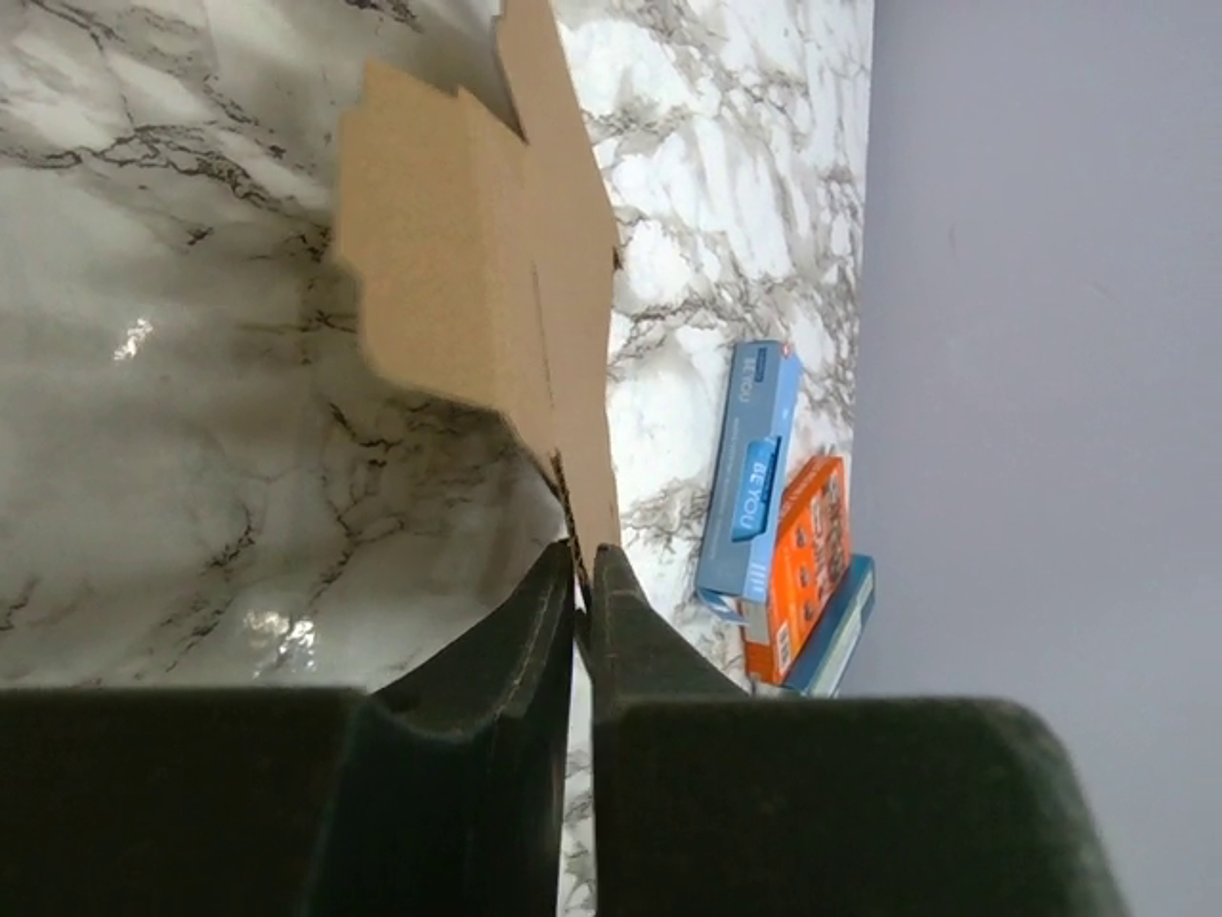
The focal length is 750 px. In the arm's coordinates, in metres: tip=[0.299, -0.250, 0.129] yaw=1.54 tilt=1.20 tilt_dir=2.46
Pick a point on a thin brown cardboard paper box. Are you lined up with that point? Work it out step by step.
Thin brown cardboard paper box: pixel (472, 228)
Spot straight below the gripper: (252, 525)
Gap right in the image ≈ -0.015 m (measured in the arm's xy plane; from this camera angle, the point appears right of the landing spot)
Gap up in the image ≈ 0.065 m
Image right, in the arm's axes = (cos(yaw), sin(yaw)) = (cos(1.54), sin(1.54)) = (0.031, 1.000)
Image up, in the arm's axes = (-sin(yaw), cos(yaw)) = (-1.000, 0.031)
Move = gap right · image right + gap up · image up = -0.015 · (0.031, 1.000) + 0.065 · (-1.000, 0.031) = (-0.065, -0.013) m
New position = tip + move = (0.299, -0.250) + (-0.065, -0.013) = (0.234, -0.263) m
Distance to move = √((-0.065)² + (-0.013)²) = 0.066 m
Lined up (within 0.02 m)? 0.066 ≥ 0.02, so no
